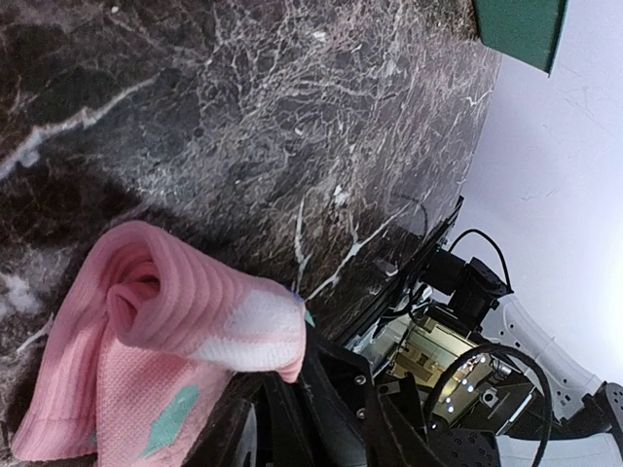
Between the pink sock at 185,302 and the spot at 77,409, the distance is 0.063 m.
Depth-wise, the spot at 302,272 exceeds the spot at 250,246 by 0.052 m.
Taking depth into account, the spot at 562,67 and the spot at 501,68 are 0.117 m apart.
Seen from the camera, the spot at 562,67 lies at a depth of 0.413 m.
In camera coordinates, the pink sock at 185,302 has a depth of 0.075 m.
